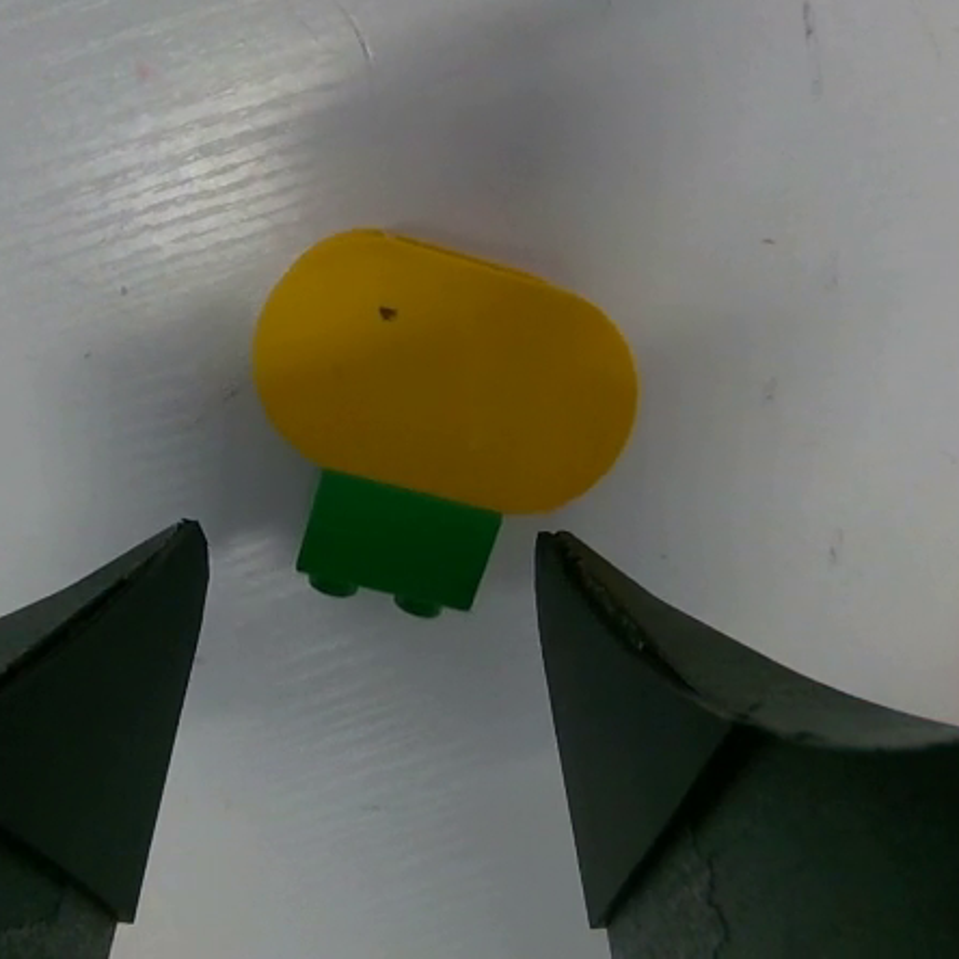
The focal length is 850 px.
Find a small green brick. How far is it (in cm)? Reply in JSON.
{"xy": [398, 541], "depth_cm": 14.8}
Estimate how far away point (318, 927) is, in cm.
20.8
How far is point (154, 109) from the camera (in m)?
0.151
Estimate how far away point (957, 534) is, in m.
0.185
